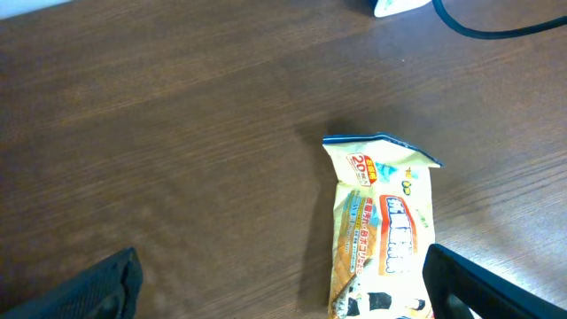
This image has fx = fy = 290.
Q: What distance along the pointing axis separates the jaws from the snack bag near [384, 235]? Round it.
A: About 16 cm.
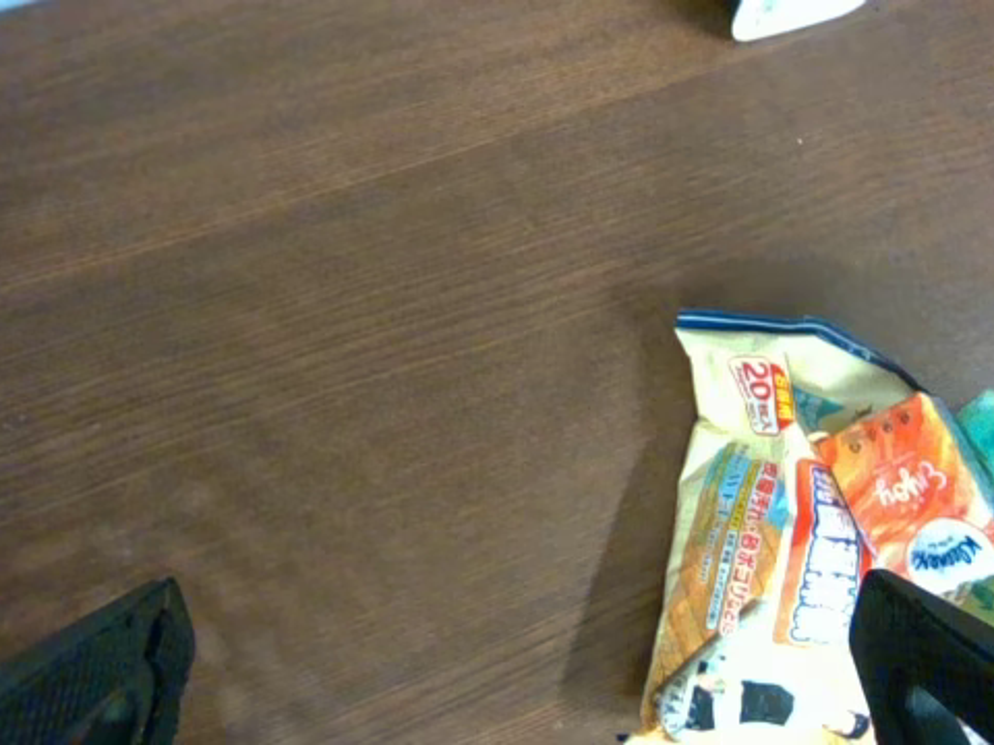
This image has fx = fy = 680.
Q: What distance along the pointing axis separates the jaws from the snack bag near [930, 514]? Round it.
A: About 16 cm.
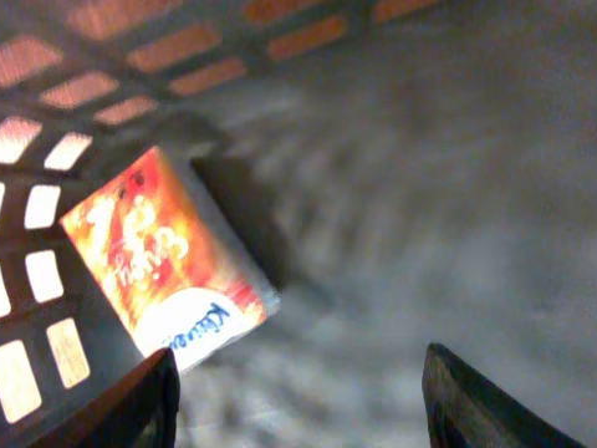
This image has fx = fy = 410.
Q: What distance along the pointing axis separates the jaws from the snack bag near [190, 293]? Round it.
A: About 8 cm.
